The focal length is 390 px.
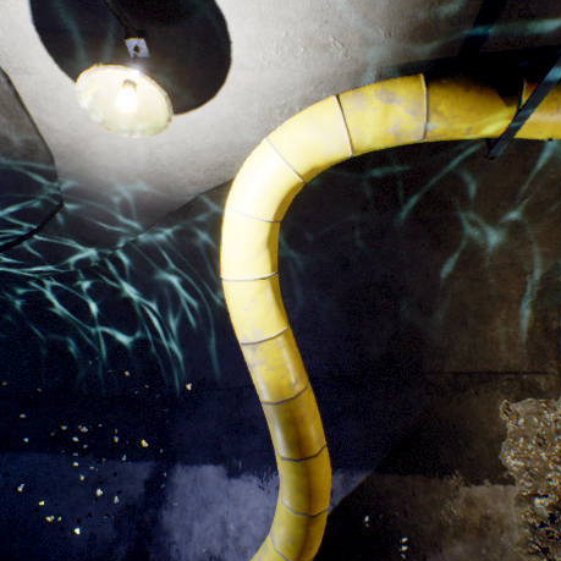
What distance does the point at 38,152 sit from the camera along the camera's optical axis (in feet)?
10.4

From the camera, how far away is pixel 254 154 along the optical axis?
2.65m

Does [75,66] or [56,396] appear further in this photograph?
[56,396]

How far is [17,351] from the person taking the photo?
22.8 feet

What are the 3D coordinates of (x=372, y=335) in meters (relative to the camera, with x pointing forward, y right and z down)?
(4.06, 0.93, 0.56)

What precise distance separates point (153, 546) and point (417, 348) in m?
4.57

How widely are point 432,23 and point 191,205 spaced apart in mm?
2618

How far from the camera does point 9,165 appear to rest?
10.6 ft

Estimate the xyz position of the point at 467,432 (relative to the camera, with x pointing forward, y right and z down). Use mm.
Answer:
(3754, 1730, 1405)

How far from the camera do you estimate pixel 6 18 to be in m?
2.07

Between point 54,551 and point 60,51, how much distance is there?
23.1 ft

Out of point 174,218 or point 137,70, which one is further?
point 174,218

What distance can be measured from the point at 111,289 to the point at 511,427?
17.1ft

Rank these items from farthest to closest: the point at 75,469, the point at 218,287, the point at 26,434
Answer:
the point at 26,434 > the point at 75,469 > the point at 218,287

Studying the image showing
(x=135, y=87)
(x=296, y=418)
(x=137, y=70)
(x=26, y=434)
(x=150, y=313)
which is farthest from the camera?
(x=26, y=434)

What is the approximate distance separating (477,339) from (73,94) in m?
4.00

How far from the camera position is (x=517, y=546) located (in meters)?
3.46

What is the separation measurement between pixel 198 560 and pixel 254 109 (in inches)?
204

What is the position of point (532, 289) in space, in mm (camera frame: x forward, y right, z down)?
(3831, 2384, 76)

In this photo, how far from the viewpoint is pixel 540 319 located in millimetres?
3884

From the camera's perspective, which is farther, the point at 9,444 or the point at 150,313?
the point at 9,444

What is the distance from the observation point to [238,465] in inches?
190

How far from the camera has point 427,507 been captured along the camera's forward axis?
3.61 meters
